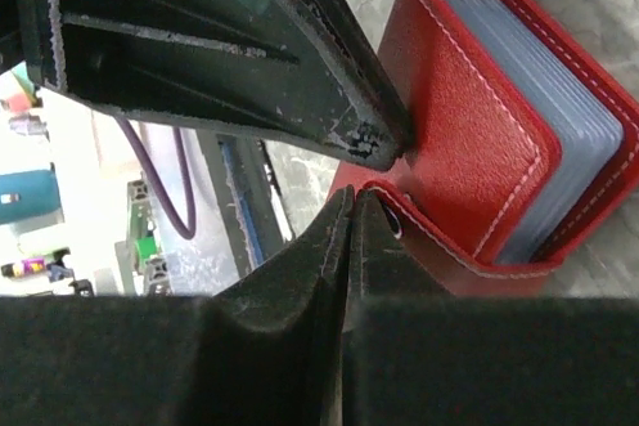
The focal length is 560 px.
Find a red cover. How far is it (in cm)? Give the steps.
Pixel: (459, 187)
Endpoints: (380, 48), (591, 231)
Apparent size = sqrt((591 - 380)**2 + (231 - 48)**2) = 279 px
Real size ~ 6.8 cm
Distance from the camera = focal length * real size / apparent size = 560 * 6.8 / 279 = 13.6 cm
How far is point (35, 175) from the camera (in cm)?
242.9
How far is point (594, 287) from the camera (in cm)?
13.4
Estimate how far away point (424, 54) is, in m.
0.131
